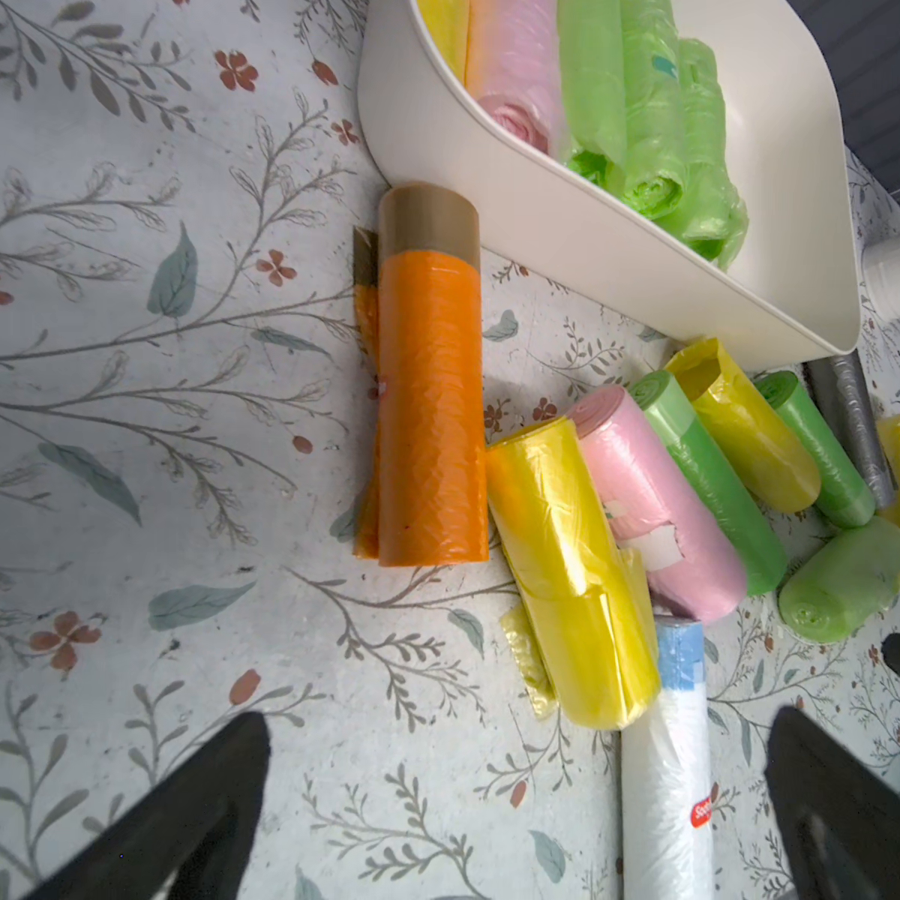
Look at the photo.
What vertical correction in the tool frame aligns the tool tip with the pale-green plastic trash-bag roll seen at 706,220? 6.5cm up.
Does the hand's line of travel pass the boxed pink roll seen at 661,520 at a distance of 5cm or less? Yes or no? No.
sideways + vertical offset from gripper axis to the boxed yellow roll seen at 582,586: 3.0cm to the right, 5.8cm down.
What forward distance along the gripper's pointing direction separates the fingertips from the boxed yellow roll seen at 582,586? 10.5cm.
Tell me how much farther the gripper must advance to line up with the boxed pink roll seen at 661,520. 15.0cm.
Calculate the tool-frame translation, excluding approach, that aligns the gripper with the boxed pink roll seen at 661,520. 7.5cm to the right, 5.7cm down.
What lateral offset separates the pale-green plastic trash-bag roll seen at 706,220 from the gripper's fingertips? 12.2cm to the right.
